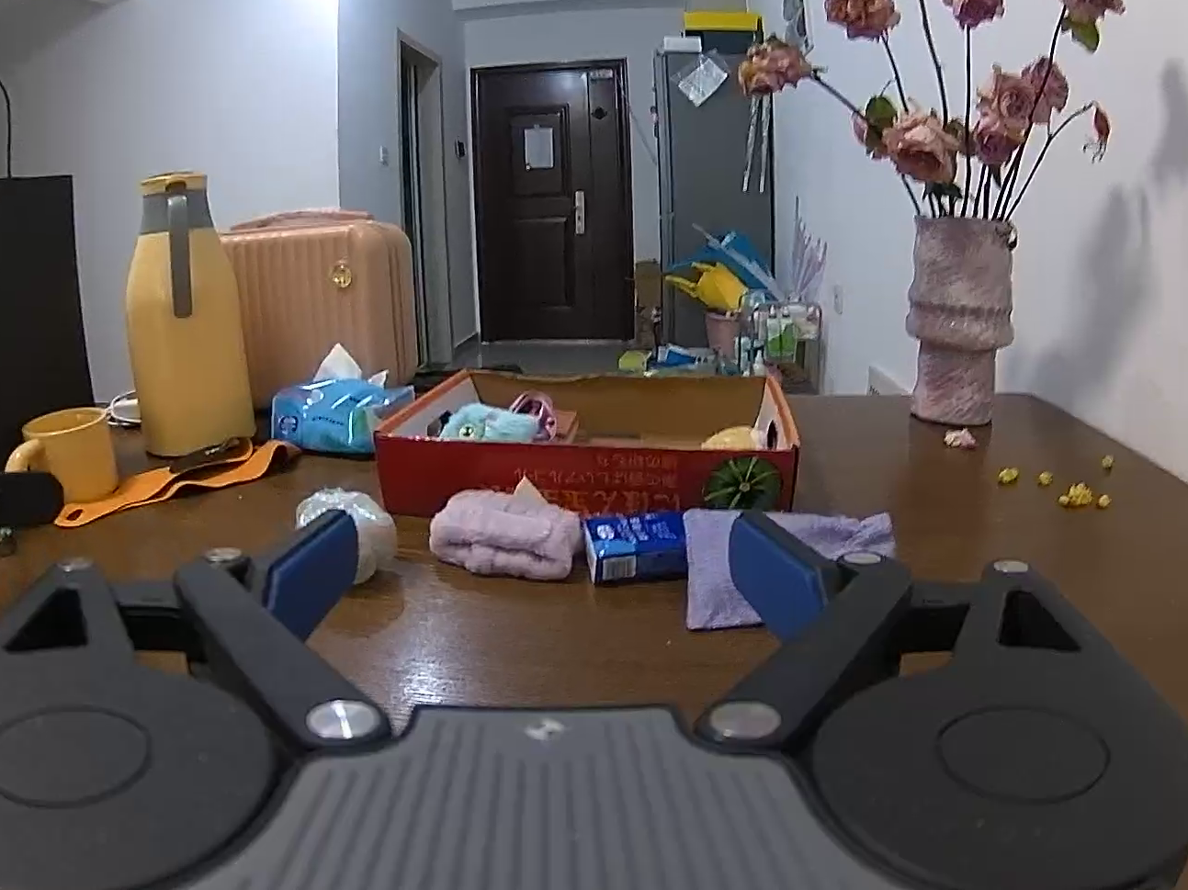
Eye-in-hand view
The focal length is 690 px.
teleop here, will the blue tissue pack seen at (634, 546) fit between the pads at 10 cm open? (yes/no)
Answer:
yes
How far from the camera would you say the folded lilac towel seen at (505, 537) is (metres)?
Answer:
approximately 0.441 m
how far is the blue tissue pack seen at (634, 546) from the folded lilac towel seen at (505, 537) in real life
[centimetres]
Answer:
approximately 8.5 cm
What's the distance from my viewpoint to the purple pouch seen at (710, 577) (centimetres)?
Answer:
approximately 38.7 cm
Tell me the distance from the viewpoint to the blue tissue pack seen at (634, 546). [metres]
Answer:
approximately 0.425 m
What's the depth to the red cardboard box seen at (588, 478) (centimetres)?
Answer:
approximately 49.5 cm
